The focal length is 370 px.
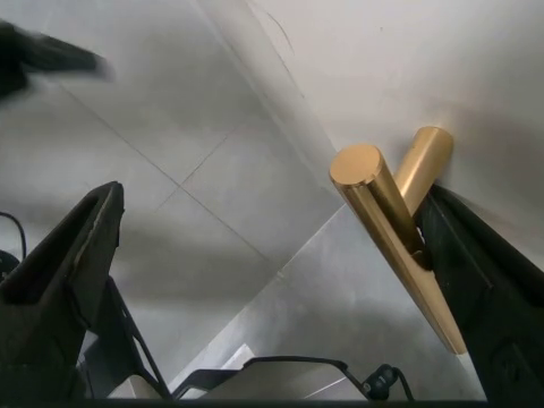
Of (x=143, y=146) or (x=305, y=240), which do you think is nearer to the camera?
(x=143, y=146)

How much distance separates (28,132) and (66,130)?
48 mm

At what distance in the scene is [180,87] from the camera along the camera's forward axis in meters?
0.53

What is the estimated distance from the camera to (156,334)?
2.601ft

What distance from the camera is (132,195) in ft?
2.02

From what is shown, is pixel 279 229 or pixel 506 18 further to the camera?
pixel 279 229

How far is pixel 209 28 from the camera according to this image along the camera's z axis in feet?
1.61

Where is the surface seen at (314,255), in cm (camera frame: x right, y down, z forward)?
(9.9, 12.1, 89.0)

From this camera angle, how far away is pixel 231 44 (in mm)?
494

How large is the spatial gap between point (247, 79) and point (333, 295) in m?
0.50

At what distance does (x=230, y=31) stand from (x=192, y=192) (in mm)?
308

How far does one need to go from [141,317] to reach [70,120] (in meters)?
0.43

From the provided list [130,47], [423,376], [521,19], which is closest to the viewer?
[521,19]

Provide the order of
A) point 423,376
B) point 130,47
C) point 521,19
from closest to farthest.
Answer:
point 521,19 < point 130,47 < point 423,376

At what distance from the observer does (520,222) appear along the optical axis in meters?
0.26

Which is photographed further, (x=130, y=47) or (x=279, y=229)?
(x=279, y=229)

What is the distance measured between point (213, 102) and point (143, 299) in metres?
0.42

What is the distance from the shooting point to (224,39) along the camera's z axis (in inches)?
19.41

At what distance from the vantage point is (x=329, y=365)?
523 millimetres

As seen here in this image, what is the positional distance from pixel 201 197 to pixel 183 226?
0.07 m

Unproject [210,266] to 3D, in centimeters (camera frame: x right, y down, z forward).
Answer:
(-13.2, 13.4, 78.4)

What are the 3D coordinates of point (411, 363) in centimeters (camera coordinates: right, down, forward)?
(24.9, 28.5, 68.7)

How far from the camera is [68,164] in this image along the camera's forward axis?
53.5 cm
